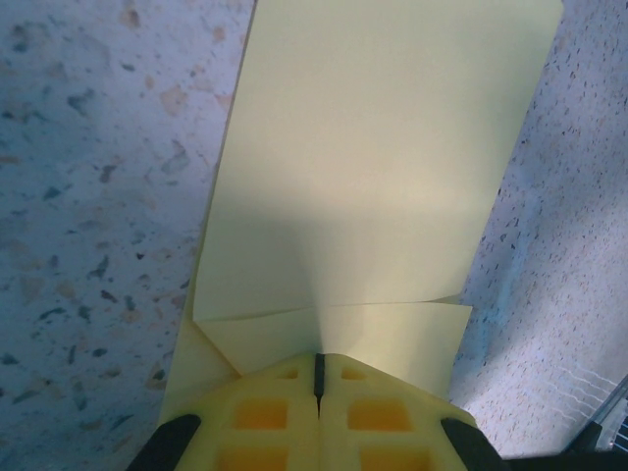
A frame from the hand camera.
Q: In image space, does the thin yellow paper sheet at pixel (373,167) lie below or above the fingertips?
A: above
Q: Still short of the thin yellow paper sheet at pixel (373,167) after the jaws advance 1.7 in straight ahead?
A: no
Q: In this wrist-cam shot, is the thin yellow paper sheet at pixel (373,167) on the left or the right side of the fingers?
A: right
